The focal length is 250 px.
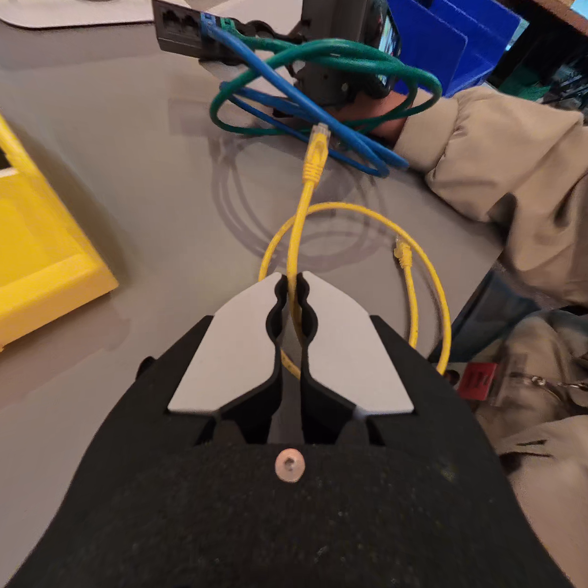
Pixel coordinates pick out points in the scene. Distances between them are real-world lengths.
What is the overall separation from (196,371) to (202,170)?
9.16 inches

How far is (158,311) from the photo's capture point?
182 millimetres

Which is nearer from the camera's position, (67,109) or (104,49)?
(67,109)

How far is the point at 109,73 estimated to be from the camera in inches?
10.63

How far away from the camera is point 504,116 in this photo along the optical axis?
247 mm

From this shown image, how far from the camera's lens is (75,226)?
4.91 inches

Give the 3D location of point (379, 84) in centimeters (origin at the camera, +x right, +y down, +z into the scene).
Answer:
(7.4, -18.0, 21.3)

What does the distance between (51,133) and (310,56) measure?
24.3 centimetres

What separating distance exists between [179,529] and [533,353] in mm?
362

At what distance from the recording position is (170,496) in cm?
4.5

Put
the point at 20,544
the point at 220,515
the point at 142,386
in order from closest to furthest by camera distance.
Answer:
1. the point at 220,515
2. the point at 142,386
3. the point at 20,544

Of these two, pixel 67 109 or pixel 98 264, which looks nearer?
pixel 98 264

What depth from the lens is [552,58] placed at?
5.213 ft

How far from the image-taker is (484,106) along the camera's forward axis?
0.25m

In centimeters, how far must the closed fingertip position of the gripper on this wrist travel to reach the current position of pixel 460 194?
26.4

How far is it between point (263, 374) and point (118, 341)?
14.7cm

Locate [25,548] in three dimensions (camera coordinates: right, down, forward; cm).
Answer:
(-13.4, 12.7, 12.3)

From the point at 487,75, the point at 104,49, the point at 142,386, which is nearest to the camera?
the point at 142,386

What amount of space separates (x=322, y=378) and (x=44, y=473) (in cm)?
17.4

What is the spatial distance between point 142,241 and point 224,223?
68 mm

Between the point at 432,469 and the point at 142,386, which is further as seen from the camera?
the point at 142,386

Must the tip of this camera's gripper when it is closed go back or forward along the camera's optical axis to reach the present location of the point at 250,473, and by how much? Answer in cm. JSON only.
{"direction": "back", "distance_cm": 9.5}

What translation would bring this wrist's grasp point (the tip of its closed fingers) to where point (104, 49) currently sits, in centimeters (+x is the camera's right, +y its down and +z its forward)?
(-21.7, -27.2, 14.1)

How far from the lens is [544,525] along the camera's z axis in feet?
0.50

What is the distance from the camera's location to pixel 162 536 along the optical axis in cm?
4.0

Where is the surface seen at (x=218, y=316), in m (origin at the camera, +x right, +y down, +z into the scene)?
(-0.029, 0.009, 0.094)

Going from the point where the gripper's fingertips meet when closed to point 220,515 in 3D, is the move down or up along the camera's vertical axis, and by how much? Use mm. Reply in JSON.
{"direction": "down", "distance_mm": 48}
